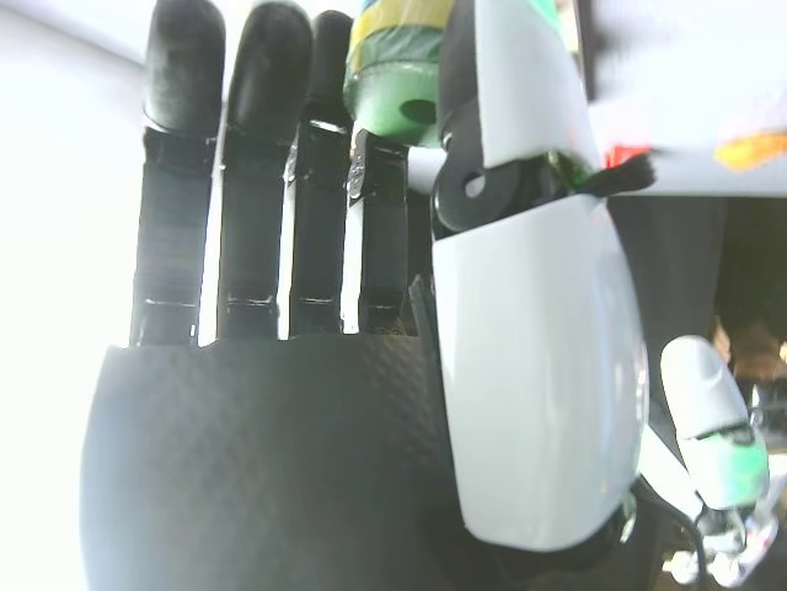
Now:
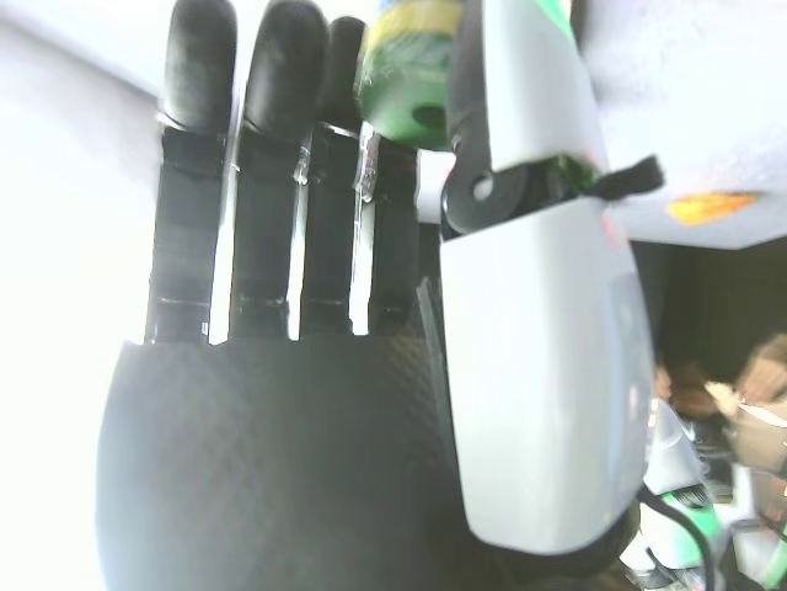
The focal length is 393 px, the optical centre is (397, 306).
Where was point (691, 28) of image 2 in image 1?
out of view
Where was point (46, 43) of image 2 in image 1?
[106, 59]
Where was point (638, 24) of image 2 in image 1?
out of view
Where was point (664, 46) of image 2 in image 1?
out of view
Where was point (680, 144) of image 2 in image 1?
[716, 83]
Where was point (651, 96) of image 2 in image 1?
[676, 36]
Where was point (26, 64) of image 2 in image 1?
[92, 80]
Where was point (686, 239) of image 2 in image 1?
[741, 188]
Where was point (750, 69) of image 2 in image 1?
out of view
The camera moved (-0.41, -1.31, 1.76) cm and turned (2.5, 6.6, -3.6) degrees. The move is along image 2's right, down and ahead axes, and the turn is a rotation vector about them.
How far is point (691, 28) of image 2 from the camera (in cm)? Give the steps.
In image 1: out of view, so can't triangulate
Depth by eye ~ 15.5 cm
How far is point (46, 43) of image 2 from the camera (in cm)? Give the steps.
In image 1: (106, 59)
Lens distortion: too large to triangulate
Depth by eye ~ 25.3 cm
